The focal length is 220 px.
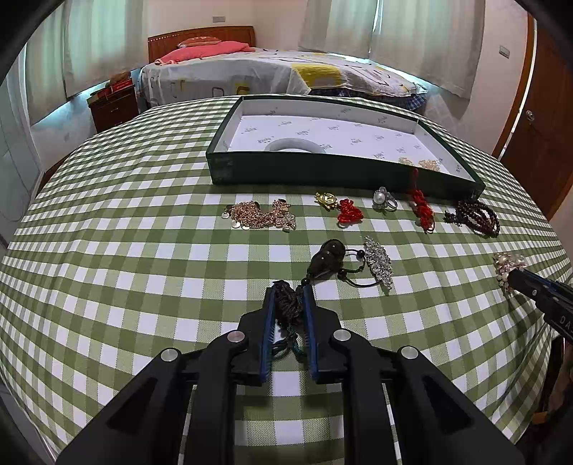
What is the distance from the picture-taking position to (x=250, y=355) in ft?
0.224

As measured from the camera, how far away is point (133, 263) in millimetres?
136

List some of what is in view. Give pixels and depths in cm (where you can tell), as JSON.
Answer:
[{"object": "white bangle", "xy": [294, 145]}, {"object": "red tassel", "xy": [423, 207], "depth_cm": 18.4}, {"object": "pearl ring", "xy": [383, 200]}, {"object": "open green box", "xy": [322, 172], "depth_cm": 19.0}, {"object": "rose-gold chain", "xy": [258, 216]}, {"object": "crystal clip", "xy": [378, 261], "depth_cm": 14.7}]

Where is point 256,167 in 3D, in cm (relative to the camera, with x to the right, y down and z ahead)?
(-2.9, -6.3, 18.4)

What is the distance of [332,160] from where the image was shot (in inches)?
7.05

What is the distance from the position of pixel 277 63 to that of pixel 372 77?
676 mm

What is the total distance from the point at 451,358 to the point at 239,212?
19.8 centimetres

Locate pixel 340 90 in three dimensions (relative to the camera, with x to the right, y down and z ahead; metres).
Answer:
(0.182, -0.532, 0.637)

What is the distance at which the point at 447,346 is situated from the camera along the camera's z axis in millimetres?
110

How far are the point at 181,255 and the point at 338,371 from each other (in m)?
0.130

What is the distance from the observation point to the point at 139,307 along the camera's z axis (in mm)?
115

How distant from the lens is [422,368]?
5.3 centimetres

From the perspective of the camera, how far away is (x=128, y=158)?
0.236 m

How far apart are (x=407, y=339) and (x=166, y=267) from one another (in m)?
0.170

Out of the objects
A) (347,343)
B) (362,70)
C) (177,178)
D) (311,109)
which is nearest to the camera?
(347,343)

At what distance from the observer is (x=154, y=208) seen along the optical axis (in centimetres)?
17.4

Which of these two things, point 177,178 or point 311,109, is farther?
point 311,109

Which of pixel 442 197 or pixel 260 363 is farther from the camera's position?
pixel 442 197
